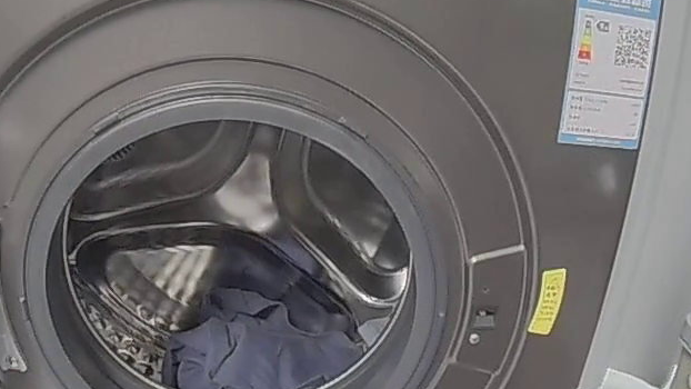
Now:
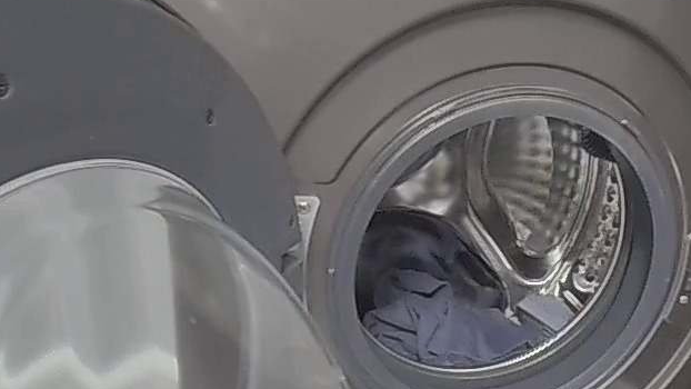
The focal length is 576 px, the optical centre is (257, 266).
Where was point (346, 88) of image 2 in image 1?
[4, 104]
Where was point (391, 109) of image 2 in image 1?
[55, 123]
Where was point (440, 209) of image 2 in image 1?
[263, 225]
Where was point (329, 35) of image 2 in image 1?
out of view
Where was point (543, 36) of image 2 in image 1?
[223, 23]
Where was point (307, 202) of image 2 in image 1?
out of view
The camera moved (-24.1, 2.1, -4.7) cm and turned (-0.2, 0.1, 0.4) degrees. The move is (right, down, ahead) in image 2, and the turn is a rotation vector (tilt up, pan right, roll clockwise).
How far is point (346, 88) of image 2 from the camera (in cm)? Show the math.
In image 1: (4, 104)
Lens distortion: too large to triangulate
Depth by eye ≈ 41.6 cm
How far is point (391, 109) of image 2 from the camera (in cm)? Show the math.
In image 1: (55, 123)
Lens distortion: too large to triangulate
Depth by eye ≈ 42.3 cm
